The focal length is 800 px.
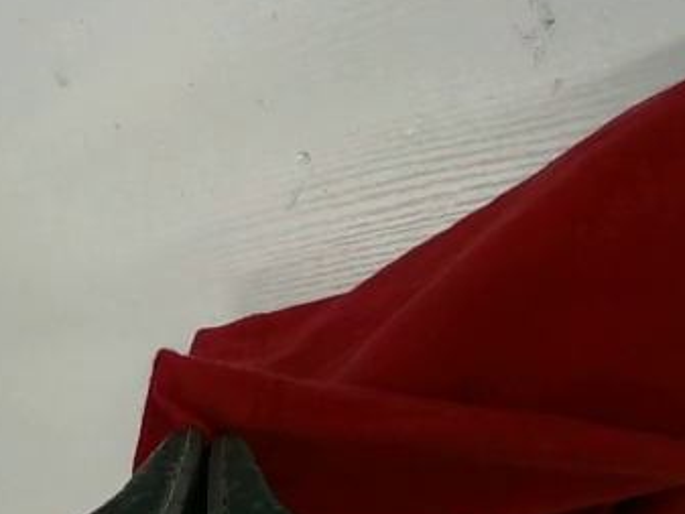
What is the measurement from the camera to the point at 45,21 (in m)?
0.335

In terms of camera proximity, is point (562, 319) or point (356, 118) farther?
point (356, 118)

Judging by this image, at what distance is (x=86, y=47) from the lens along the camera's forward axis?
1.085 ft

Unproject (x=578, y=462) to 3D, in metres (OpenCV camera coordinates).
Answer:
(0.061, 0.053, 0.209)

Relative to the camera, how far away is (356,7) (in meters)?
0.308

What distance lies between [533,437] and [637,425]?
40 millimetres

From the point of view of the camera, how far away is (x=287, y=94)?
31.3 cm

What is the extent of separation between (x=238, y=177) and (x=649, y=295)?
0.516ft

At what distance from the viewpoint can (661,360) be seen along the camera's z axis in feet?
0.760

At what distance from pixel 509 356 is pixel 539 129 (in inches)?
4.15

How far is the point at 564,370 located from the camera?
0.736ft

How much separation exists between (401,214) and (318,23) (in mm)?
78

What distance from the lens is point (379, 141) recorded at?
0.306 metres

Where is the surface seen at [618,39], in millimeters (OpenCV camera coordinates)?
(91, -72, 290)

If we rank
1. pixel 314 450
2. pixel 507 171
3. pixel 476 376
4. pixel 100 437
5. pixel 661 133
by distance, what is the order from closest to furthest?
pixel 314 450, pixel 476 376, pixel 661 133, pixel 507 171, pixel 100 437

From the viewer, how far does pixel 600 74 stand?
0.954ft

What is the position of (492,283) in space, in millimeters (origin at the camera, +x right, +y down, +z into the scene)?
(40, 8, 223)

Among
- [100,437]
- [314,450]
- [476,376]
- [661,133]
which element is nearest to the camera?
[314,450]

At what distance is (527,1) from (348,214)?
3.73 inches

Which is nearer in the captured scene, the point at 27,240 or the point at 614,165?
the point at 614,165

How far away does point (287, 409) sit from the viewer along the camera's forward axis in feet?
0.550

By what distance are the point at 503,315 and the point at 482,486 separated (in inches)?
1.84

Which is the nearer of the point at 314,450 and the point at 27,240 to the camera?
the point at 314,450
